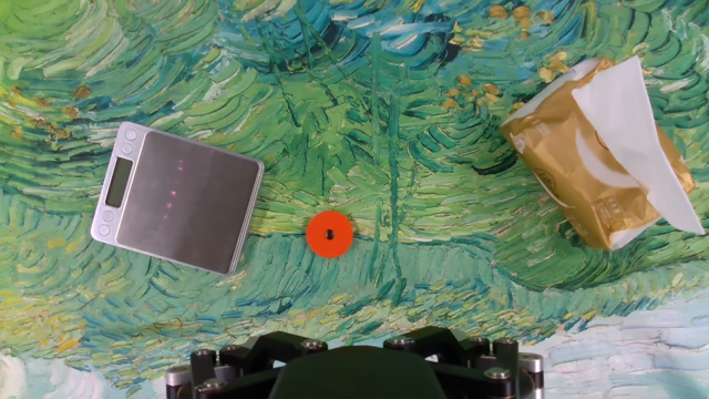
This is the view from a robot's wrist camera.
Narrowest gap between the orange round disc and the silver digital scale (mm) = 48 millimeters
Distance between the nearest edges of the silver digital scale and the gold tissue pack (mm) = 202 millimeters
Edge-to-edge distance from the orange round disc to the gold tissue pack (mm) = 147 millimeters
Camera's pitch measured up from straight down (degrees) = 1°
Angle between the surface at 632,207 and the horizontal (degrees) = 28°
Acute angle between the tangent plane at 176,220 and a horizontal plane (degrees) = 1°
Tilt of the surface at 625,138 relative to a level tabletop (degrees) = 81°
